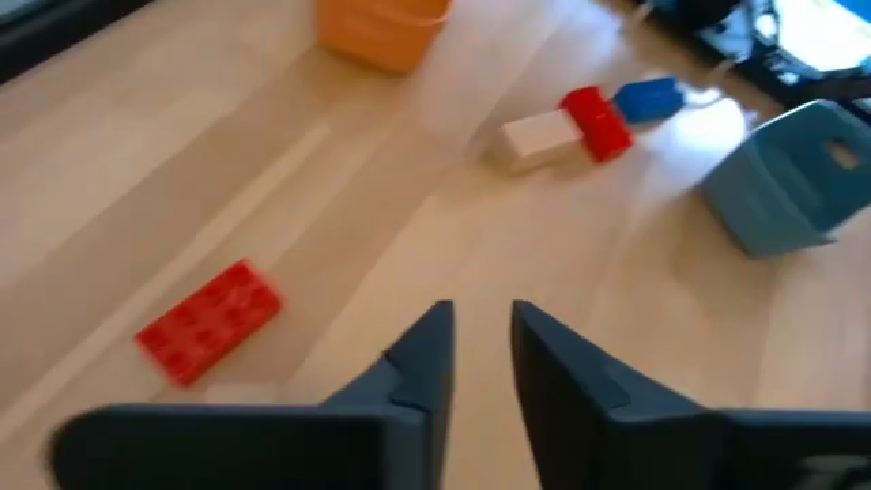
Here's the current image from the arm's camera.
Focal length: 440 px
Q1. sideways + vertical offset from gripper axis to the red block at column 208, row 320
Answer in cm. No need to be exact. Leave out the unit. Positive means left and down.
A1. 13, 5

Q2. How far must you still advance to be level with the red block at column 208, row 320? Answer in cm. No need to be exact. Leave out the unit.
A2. 10

